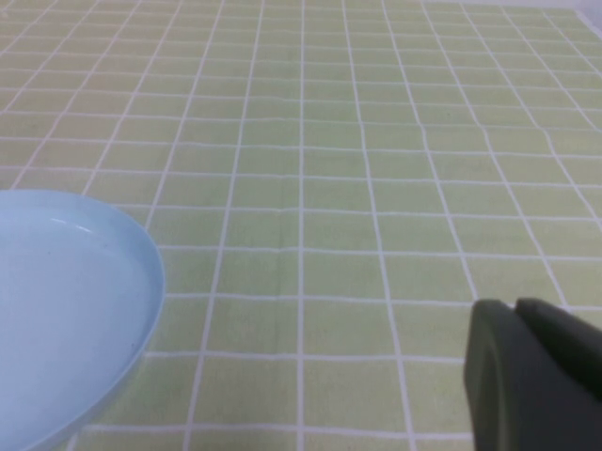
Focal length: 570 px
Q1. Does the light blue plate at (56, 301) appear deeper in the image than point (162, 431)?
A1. Yes

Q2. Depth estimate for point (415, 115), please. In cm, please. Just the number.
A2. 54.8

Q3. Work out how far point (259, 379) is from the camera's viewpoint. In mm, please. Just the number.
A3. 305

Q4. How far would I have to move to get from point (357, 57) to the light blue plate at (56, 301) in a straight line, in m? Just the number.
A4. 0.448

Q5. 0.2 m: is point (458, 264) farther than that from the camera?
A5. Yes

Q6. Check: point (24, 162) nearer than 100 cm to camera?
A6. Yes

